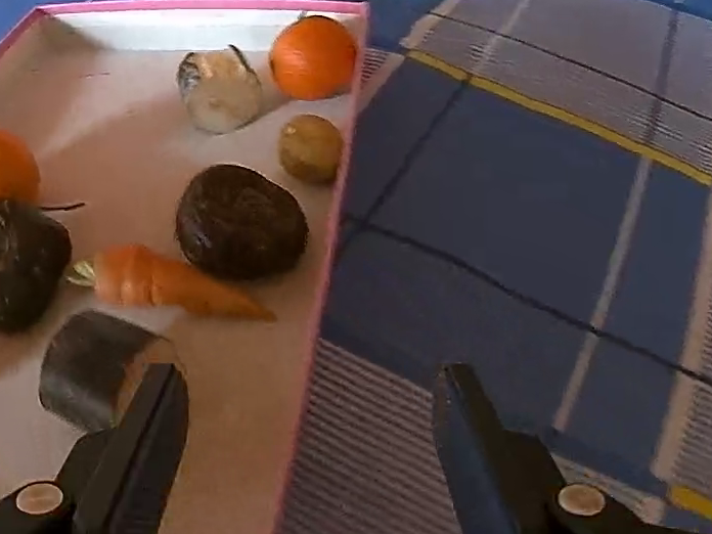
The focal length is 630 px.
<question>Suppose the image is cut in two down the middle and only the right piece is saved. Is the dark round fruit @ [239, 227] in the saved piece? Answer in JSON.</question>
<answer>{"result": "no"}</answer>
<question>If the dark round fruit @ [239, 227] slid sideways at a constant speed, which way, right or left, would get it out of the photo later? Answer in JSON.</question>
<answer>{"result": "right"}</answer>
